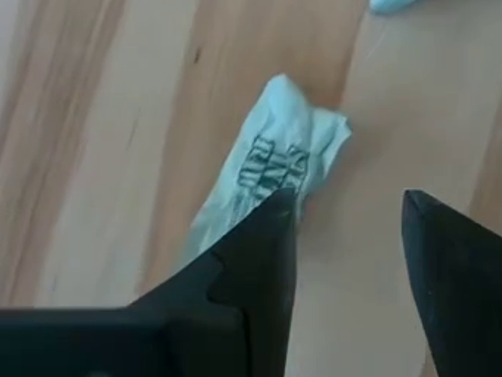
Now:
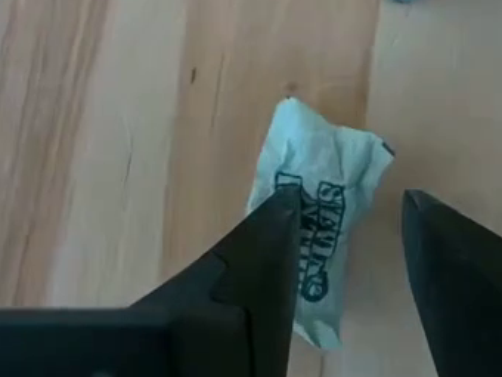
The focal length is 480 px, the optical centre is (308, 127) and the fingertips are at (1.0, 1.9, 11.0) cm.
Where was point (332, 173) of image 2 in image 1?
[301, 141]
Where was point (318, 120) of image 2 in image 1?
[299, 96]
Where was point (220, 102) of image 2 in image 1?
[217, 81]
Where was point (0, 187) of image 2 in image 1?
[24, 132]
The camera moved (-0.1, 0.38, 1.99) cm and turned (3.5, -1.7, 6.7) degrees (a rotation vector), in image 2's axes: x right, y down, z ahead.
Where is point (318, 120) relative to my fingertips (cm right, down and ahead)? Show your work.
Match in image 1: (299, 96)
Lens distortion: small
With the camera's turn undone = (299, 96) rotated by (-3.5, 1.7, -6.7) degrees = (311, 126)
Parallax in x = 311 - 318 = -7 px, too small to triangulate
Estimated depth ≈ 10.2 cm
Right of the camera = (x - centre x) × depth / focal length = (318 - 308) × 10.2 / 480 = 0.2 cm
Down from the camera = (y - centre y) × depth / focal length = (120 - 127) × 10.2 / 480 = -0.1 cm
Offset = (right, down, depth) - fingertips = (0.2, -0.1, 10.2) - (1.0, 1.9, 11.0) = (-0.8, -2.0, -0.8) cm
Between the fingers? no
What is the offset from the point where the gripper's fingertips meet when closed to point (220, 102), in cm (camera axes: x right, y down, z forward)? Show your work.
Match in image 1: (217, 81)
Lens distortion: small
With the camera's turn undone = (217, 81) rotated by (-3.5, 1.7, -6.7) degrees = (229, 121)
Parallax in y = 121 - 102 = 19 px
Pixels from centre = 121 - 127 = -6 px
Depth = (focal length × move down - pixels from centre × move ahead) / parallax = (480 × 0.38 - (-6) × 1.99) / 19 = (182.4 - (-11.94)) / 19 = 194.34 / 19 = 10.2 cm
Right of the camera = (x - centre x) × depth / focal length = (220 - 308) × 10.2 / 480 = -1.9 cm
Down from the camera = (y - centre y) × depth / focal length = (102 - 127) × 10.2 / 480 = -0.5 cm
Offset = (right, down, depth) - fingertips = (-1.9, -0.5, 10.2) - (1.0, 1.9, 11.0) = (-2.9, -2.4, -0.8) cm
Between the fingers? no
